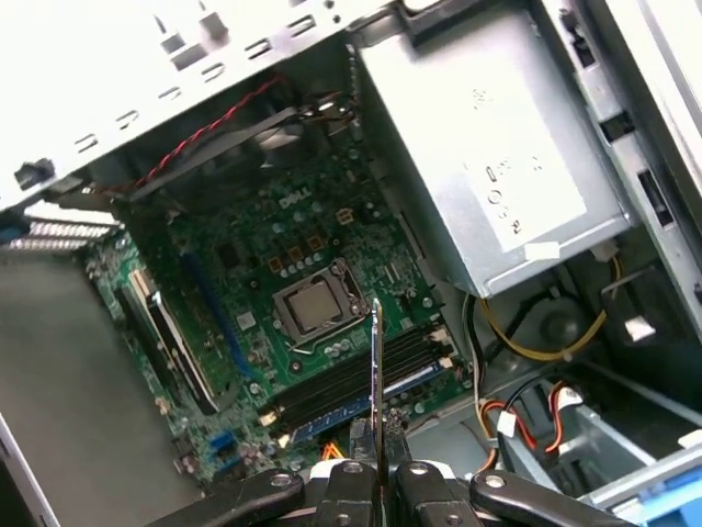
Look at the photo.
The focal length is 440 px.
larger camera distance the surface at (97, 371) or the surface at (420, 68): the surface at (97, 371)
more remote of the surface at (555, 393) and the surface at (468, 338): the surface at (468, 338)
z offset the surface at (227, 234) from the surface at (456, 280): 10 cm
